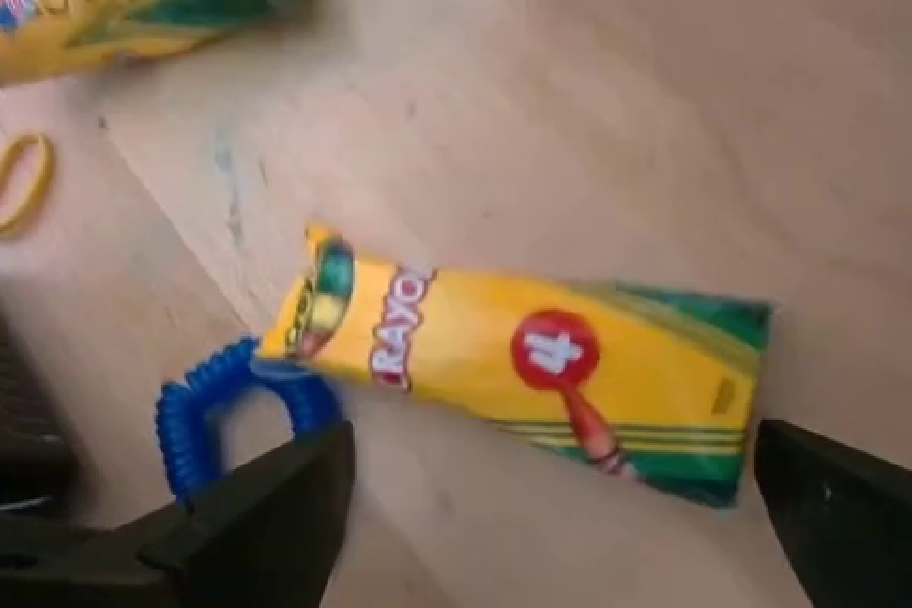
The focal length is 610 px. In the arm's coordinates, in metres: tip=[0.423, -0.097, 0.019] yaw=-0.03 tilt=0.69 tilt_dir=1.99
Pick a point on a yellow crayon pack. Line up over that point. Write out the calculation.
Yellow crayon pack: pixel (520, 366)
Going straight down, the gripper lands at: (553, 443)
Error right in the image: about -0.002 m
Error up in the image: about 0.012 m
Image right, in the arm's axes = (cos(yaw), sin(yaw)) = (cos(-0.03), sin(-0.03)) = (1.000, -0.030)
Image up, in the arm's axes = (-sin(yaw), cos(yaw)) = (0.030, 1.000)
Move = error right * image right + error up * image up = -0.002 * (1.000, -0.030) + 0.012 * (0.030, 1.000) = (-0.002, 0.012) m
Goal = tip + move = (0.423, -0.097) + (-0.002, 0.012) = (0.421, -0.085) m
Length of the move = sqrt((-0.002)^2 + 0.012^2) = 0.012 m
Already lined up (within 0.02 m)? 0.012 < 0.02, so yes
